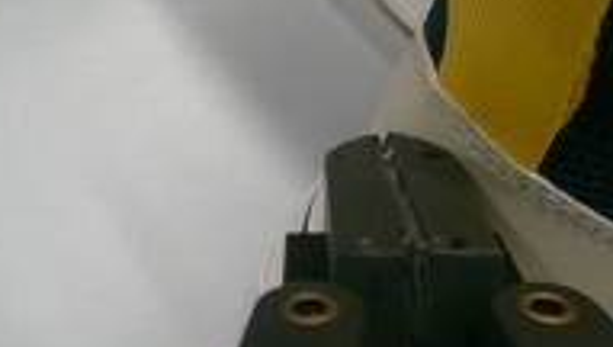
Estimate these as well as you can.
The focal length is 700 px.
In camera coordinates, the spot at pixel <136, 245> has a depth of 19 centimetres.
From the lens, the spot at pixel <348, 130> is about 21 centimetres away.
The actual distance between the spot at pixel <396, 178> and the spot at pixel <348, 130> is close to 12 centimetres.
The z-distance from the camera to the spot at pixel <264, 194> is 20 centimetres.
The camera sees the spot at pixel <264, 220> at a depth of 19 centimetres.
